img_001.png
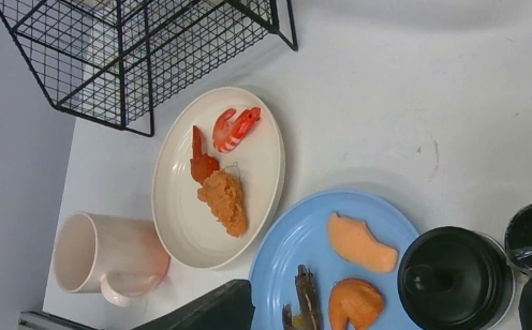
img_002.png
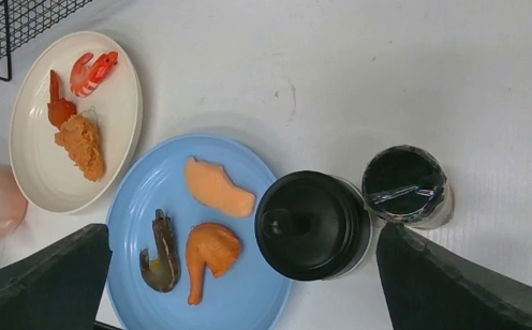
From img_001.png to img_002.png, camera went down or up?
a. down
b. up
a. down
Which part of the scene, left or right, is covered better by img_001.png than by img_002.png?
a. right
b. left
b. left
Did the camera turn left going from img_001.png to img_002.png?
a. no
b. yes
a. no
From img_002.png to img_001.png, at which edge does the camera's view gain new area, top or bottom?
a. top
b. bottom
a. top
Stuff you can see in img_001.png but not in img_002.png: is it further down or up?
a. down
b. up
b. up
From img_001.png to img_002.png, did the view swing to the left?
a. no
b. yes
a. no
